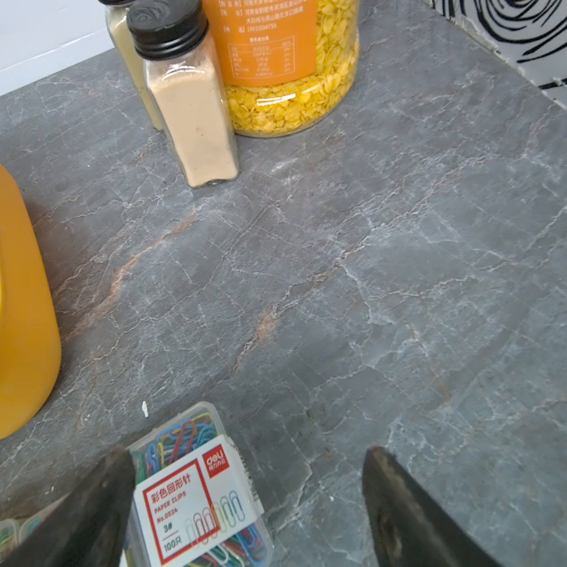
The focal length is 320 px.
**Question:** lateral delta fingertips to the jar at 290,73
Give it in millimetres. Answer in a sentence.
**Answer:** The lateral shift required before the jaws line up with the jar at 290,73 is 27 millimetres to the right.

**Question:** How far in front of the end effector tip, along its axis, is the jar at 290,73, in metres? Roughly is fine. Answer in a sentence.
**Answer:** To be level with the jar at 290,73, the gripper must still advance 0.19 metres.

